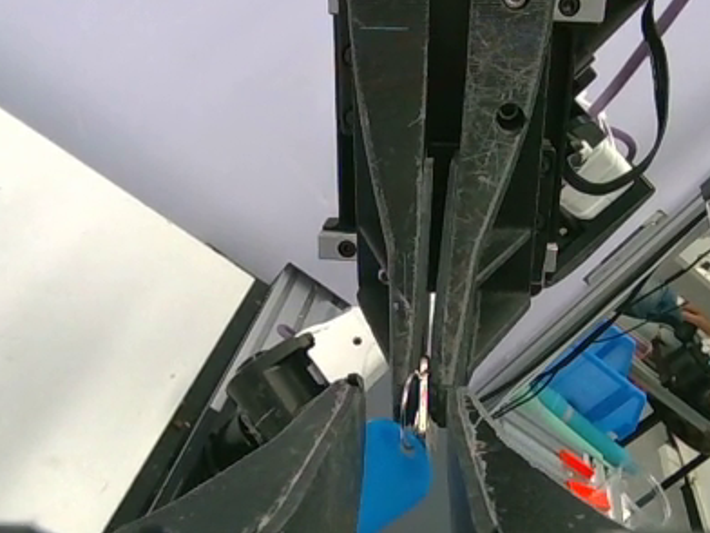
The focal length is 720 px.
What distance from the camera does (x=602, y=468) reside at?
0.98 meters

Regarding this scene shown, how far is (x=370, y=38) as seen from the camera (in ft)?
0.64

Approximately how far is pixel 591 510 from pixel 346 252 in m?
0.17

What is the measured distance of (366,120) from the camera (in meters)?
0.19

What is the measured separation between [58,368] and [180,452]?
4.68 inches

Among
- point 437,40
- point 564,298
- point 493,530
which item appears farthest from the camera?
point 564,298

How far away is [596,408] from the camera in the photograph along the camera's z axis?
1.06 meters

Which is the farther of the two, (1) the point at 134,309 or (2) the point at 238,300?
(2) the point at 238,300

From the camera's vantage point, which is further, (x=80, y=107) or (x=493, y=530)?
(x=80, y=107)

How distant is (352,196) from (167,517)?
0.533 ft

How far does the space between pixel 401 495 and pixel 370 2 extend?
0.13 metres

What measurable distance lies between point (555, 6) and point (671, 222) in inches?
23.38

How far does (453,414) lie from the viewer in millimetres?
120

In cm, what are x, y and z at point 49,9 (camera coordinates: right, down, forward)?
(-30.7, -25.9, 77.0)

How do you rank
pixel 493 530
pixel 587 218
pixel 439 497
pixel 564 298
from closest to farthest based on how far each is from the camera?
pixel 493 530 < pixel 587 218 < pixel 439 497 < pixel 564 298

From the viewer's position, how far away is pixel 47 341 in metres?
0.61

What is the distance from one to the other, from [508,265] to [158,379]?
49.4cm

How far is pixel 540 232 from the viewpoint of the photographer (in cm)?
22.1

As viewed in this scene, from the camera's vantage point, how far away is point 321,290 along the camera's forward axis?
2.874 feet

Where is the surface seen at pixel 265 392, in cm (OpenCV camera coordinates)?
(-6.6, 9.4, 53.4)

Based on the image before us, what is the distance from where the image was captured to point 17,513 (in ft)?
1.64

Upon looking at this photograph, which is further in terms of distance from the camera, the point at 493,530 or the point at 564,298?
the point at 564,298

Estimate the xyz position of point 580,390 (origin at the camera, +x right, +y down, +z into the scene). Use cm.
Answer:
(34.3, 18.8, 104.7)
